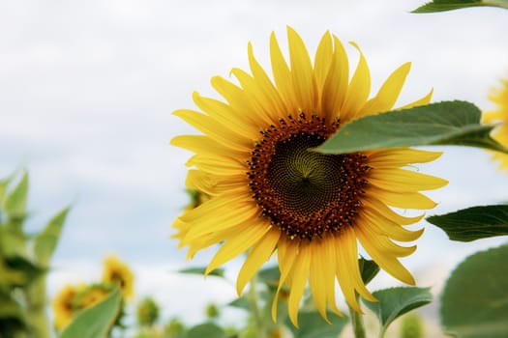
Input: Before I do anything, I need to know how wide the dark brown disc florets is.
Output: 7.7cm.
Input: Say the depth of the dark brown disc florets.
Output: 62.6cm.
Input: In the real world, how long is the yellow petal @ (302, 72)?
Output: 5.6cm.
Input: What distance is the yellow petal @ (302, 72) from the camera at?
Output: 57.8cm.
